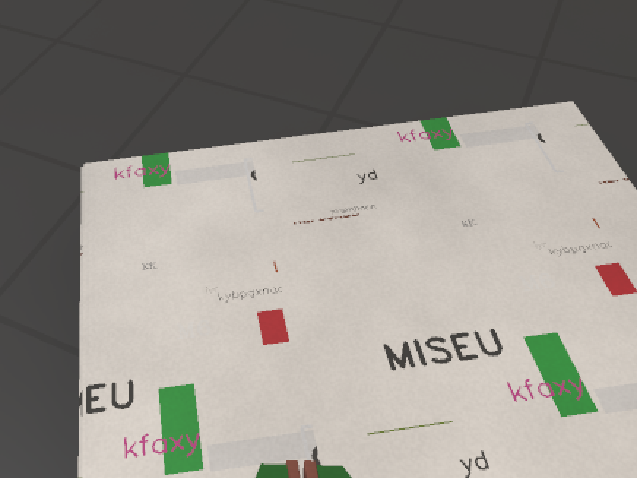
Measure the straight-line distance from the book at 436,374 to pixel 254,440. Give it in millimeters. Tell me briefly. They're about 41 mm apart.
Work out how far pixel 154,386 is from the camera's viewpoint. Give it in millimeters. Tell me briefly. About 141 mm.
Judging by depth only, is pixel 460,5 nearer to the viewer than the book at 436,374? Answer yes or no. no
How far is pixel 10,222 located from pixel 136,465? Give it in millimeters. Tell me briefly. About 105 mm.
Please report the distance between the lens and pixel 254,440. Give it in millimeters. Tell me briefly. Looks like 134 mm.
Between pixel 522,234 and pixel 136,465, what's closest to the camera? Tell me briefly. Pretty sure it's pixel 136,465.
